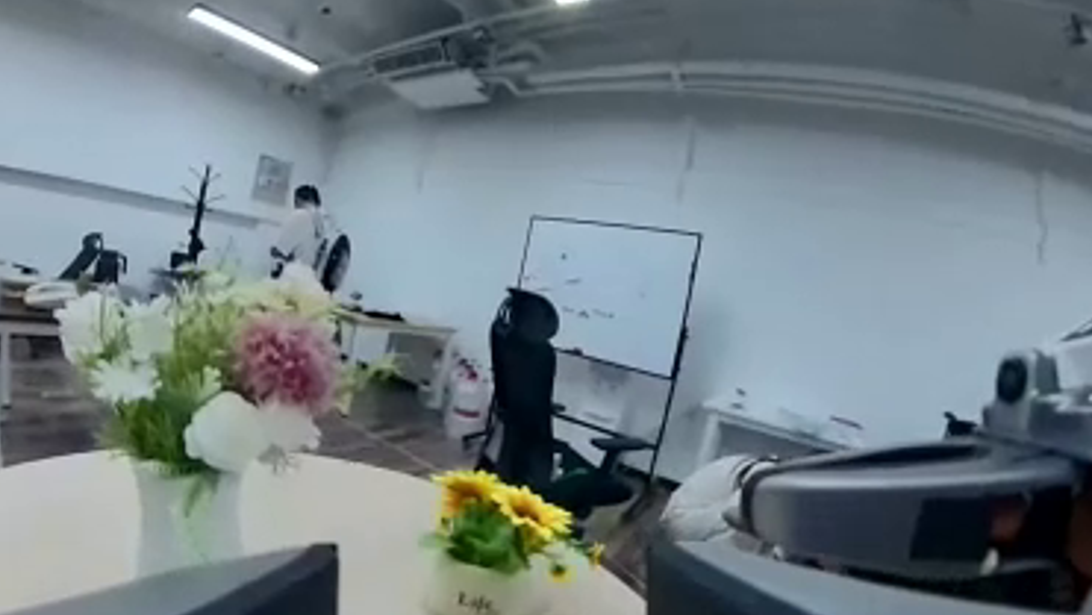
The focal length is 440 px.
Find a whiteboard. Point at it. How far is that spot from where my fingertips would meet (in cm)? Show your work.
Where the fingertips would meet: at (530, 533), depth ≈ 11.0 cm
Whiteboard: at (619, 283), depth ≈ 268.2 cm
Ahead = object depth − fingertip depth = 268.2 − 11.0 = 257.2 cm
Right of the fingertips ≈ 73.2 cm
Down from the fingertips ≈ -33.8 cm
Total distance = √(ahead² + right² + down²) = √(257.2² + 73.2² + (-33.8)²) = 269.5 cm
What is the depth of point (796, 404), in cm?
245.1
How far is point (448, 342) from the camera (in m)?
3.71
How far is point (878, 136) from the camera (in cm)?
226.4
